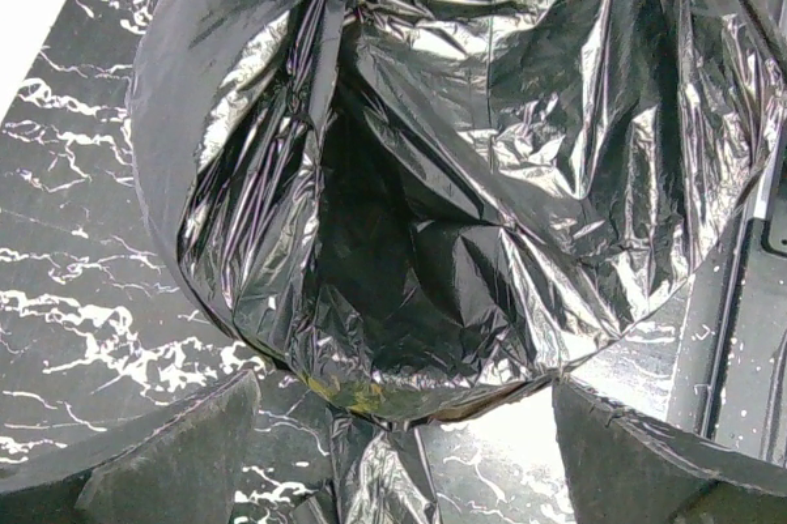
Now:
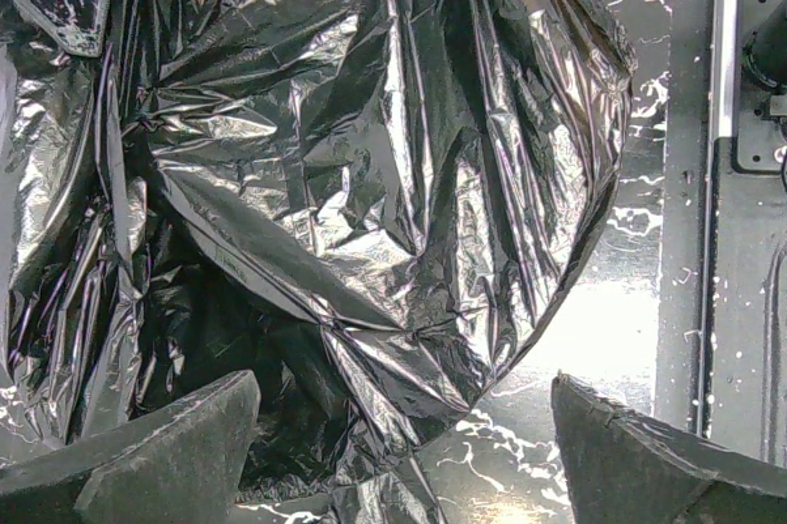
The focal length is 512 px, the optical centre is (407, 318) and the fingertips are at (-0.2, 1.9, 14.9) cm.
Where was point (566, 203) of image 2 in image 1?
[731, 176]
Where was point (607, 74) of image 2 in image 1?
[776, 82]
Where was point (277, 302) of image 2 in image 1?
[456, 201]
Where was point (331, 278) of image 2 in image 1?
[508, 193]
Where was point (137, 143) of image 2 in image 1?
[347, 29]
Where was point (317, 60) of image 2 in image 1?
[524, 5]
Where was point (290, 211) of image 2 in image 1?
[472, 128]
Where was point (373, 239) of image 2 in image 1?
[544, 172]
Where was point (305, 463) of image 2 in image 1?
[443, 359]
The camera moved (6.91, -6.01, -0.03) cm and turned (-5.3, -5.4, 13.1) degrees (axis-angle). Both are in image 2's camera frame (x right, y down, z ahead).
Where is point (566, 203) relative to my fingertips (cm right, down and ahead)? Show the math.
Same point in image 1: (731, 176)
Lens distortion: small
Without the rotation = (731, 176) rotated by (5.3, 5.4, -13.1) degrees = (765, 28)
Disparity in x = 765 - 566 = 199 px
Pixels from centre = 765 - 407 = 358 px
Depth = (focal length × move right - pixels from centre × move ahead) / disparity = (512 × 6.91 - 358 × (-0.03)) / 199 = (3537.92 - (-10.74)) / 199 = 3548.66 / 199 = 17.8 cm
Right of the camera = (x - centre x) × depth / focal length = (566 - 407) × 17.8 / 512 = 5.5 cm
Down from the camera = (y - centre y) × depth / focal length = (203 - 318) × 17.8 / 512 = -4.0 cm
Offset = (right, down, depth) - fingertips = (5.5, -4.0, 17.8) - (-0.2, 1.9, 14.9) = (5.7, -5.9, 2.9) cm
Between the fingers? no
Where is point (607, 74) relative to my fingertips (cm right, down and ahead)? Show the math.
Same point in image 1: (776, 82)
Lens distortion: small
Without the rotation = (776, 82) rotated by (5.3, 5.4, -13.1) degrees = (800, -95)
Disparity in x = 800 - 607 = 193 px
Pixels from centre = 800 - 407 = 393 px
Depth = (focal length × move right - pixels from centre × move ahead) / disparity = (512 × 6.91 - 393 × (-0.03)) / 193 = (3537.92 - (-11.79)) / 193 = 3549.71 / 193 = 18.4 cm
Right of the camera ≈ 7.3 cm
Down from the camera ≈ -8.9 cm
Offset = (right, down, depth) - fingertips = (7.3, -8.9, 18.4) - (-0.2, 1.9, 14.9) = (7.5, -10.8, 3.5) cm
Between the fingers? no
